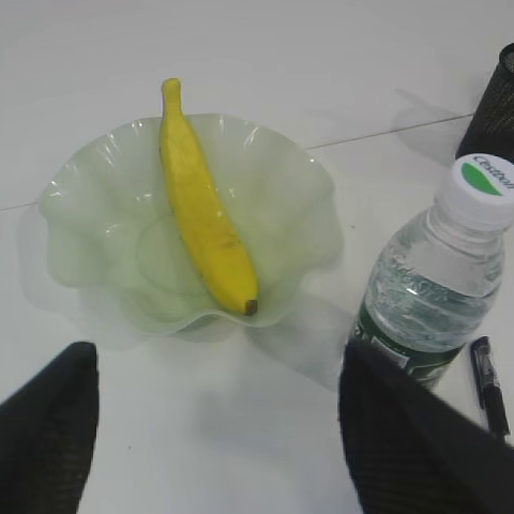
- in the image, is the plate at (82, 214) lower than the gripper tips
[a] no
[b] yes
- a
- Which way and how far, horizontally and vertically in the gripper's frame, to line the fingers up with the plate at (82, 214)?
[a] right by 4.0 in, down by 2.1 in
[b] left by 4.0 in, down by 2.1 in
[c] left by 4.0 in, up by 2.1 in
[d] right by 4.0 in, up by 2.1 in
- b
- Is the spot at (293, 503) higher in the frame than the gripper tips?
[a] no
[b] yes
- a
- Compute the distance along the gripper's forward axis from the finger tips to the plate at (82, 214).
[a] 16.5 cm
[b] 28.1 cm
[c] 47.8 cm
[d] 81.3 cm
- b
